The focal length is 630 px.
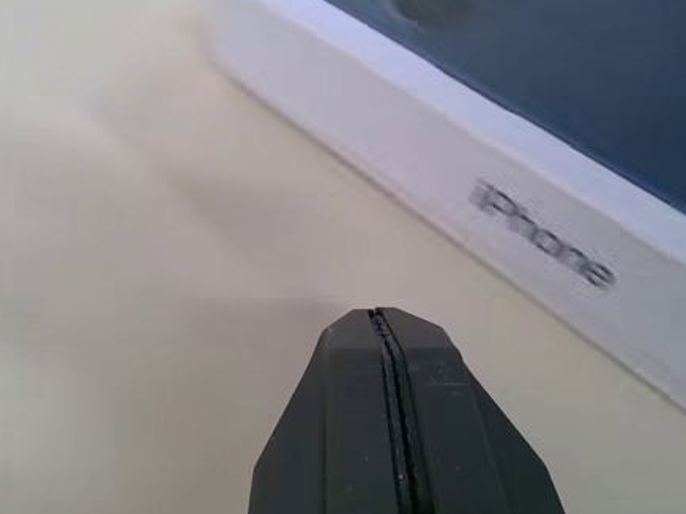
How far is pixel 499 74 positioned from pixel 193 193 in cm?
5.8

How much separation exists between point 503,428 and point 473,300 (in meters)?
0.04

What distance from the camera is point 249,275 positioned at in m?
0.11

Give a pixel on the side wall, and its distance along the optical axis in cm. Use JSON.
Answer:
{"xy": [554, 253], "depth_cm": 10.2}

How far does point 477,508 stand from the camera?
5.8cm

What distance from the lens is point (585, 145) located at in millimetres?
96

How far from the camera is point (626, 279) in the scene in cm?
9.6

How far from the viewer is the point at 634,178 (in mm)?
94

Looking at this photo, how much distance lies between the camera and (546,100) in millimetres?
97

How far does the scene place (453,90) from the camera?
10.2cm

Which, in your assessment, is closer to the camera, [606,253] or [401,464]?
[401,464]

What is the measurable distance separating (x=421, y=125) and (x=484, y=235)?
22 millimetres

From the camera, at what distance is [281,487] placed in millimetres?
63

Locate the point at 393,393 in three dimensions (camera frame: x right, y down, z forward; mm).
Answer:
(6, 15, 70)

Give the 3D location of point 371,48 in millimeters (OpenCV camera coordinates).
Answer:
(5, -35, 105)

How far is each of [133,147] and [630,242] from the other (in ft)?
0.30

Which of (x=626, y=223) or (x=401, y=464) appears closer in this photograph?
(x=401, y=464)

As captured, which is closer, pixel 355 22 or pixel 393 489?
pixel 393 489
